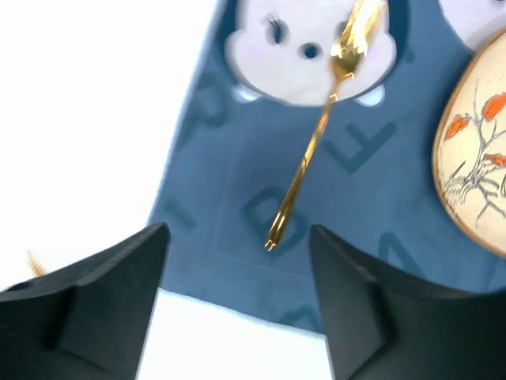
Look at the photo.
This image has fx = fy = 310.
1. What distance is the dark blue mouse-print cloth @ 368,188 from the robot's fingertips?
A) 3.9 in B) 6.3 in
B)
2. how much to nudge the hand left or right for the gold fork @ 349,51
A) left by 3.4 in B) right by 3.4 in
B)
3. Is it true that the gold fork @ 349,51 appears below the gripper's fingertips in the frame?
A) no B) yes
A)
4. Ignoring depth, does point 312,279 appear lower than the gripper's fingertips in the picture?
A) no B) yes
B)
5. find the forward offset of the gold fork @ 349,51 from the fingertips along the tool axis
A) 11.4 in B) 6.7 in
B)
